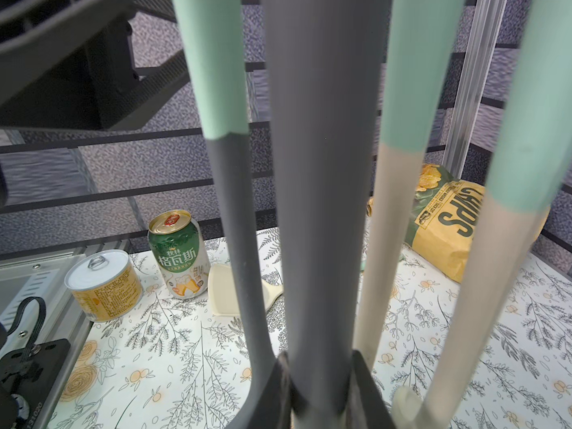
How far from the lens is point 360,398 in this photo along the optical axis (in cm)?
7.1

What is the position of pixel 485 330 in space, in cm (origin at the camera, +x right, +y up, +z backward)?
(5.4, -2.9, -6.9)

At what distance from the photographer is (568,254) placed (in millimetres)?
410

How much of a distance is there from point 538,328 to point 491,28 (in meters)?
0.495

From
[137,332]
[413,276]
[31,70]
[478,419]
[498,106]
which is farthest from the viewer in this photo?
[498,106]

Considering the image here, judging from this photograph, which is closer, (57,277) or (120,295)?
(120,295)

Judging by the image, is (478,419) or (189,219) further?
(189,219)

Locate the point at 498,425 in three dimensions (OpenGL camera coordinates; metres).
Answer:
(0.214, -0.197, -0.254)

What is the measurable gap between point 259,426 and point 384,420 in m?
0.030

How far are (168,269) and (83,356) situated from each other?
13.6 centimetres

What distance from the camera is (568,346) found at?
30.4 centimetres

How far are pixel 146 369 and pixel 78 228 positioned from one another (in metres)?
0.322

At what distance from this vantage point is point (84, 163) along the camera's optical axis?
0.490 m

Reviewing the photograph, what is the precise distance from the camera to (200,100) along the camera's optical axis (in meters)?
0.074

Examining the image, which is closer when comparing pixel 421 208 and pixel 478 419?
pixel 478 419

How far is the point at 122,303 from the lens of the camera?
420 millimetres

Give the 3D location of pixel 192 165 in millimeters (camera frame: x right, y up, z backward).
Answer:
(-167, 85, -522)

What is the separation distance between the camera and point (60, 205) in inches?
20.40

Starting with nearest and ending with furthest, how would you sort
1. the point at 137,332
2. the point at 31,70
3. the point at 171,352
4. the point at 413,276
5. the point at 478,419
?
the point at 31,70
the point at 478,419
the point at 171,352
the point at 137,332
the point at 413,276

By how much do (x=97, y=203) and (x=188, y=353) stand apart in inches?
12.78

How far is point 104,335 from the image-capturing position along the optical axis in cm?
40.0

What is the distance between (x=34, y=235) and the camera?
53.6 centimetres
